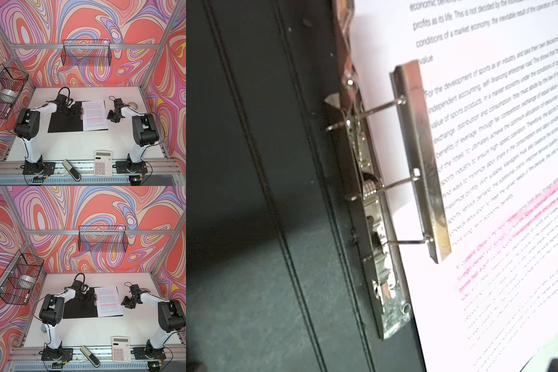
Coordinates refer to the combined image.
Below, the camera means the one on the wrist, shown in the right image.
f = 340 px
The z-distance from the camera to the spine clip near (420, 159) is 4.6 inches.
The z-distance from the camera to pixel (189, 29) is 3.5 inches.
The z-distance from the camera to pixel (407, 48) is 5.4 inches.
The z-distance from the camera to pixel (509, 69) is 7.2 inches.
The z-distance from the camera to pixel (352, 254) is 5.3 inches.
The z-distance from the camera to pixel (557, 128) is 8.9 inches.
